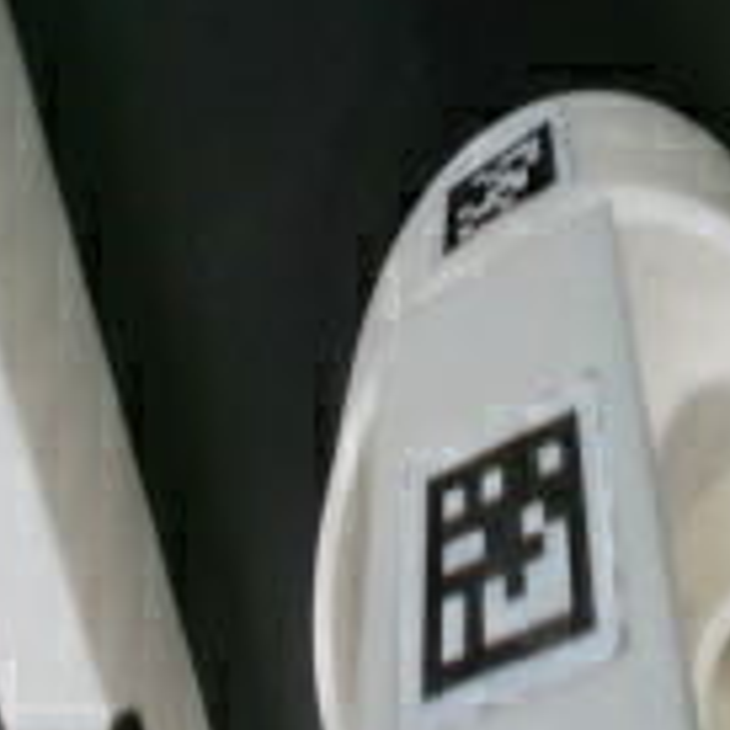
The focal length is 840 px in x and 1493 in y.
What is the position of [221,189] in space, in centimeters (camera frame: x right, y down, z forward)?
(-2.8, -1.9, 16.8)

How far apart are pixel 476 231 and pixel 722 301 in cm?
5.1

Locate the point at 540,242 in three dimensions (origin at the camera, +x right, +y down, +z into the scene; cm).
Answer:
(2.5, -1.0, 11.9)

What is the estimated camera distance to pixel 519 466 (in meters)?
0.102

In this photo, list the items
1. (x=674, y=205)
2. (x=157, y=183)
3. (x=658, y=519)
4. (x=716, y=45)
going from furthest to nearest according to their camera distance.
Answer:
(x=157, y=183)
(x=716, y=45)
(x=674, y=205)
(x=658, y=519)

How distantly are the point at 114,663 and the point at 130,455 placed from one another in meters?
0.026

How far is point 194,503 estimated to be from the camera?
185 millimetres

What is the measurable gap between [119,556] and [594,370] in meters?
0.106

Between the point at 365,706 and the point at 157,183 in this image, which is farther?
the point at 157,183

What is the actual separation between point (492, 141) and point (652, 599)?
0.256ft

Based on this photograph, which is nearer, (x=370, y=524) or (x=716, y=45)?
(x=370, y=524)

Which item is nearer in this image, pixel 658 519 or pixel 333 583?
pixel 658 519

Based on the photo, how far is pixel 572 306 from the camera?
0.110 m

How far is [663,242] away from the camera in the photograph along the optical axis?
0.149m

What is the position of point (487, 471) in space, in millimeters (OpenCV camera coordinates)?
(15, 7, 104)

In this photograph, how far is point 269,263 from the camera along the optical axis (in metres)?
0.170

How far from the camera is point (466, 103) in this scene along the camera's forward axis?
6.19 inches

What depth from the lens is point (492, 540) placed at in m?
0.098

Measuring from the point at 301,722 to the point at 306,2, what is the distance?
0.092 m

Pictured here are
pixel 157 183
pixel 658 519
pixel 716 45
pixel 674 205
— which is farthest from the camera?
pixel 157 183

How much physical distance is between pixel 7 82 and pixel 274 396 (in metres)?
0.058

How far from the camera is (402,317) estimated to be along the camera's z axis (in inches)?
4.98

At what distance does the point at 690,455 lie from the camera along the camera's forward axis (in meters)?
0.158
